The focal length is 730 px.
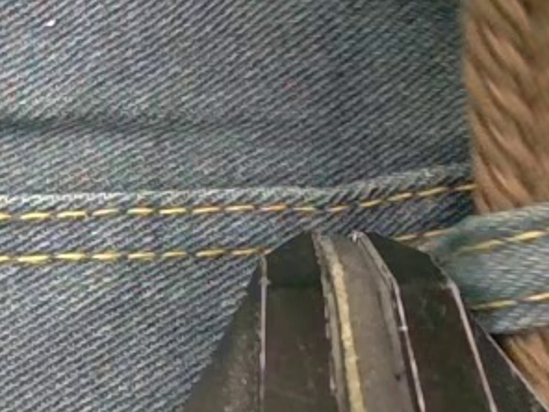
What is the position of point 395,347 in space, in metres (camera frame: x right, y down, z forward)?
(0.011, 0.013, 0.067)

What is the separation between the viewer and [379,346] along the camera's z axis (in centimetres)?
6.7

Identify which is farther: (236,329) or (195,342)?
(195,342)

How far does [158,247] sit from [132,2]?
33mm

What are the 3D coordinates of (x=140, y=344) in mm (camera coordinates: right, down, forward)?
(-17, 18, 95)

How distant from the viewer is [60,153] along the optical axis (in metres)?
0.096

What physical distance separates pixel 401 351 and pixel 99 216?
4.7cm

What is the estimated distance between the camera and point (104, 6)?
0.320ft

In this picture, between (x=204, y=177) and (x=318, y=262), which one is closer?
(x=318, y=262)

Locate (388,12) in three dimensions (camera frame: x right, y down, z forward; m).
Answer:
(0.016, -0.027, 0.102)

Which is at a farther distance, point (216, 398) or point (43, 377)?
point (43, 377)

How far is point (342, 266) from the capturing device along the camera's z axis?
0.247 ft

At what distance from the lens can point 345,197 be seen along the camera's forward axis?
98 millimetres

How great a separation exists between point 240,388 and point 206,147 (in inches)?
1.64

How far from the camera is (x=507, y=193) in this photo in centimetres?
7.9

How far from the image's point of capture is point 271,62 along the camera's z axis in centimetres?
10.0

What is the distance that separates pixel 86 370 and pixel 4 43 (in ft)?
0.142

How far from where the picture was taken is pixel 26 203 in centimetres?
9.5

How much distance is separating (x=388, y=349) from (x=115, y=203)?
44 mm

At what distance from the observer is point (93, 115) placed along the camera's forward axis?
96mm

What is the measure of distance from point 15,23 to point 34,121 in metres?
0.013
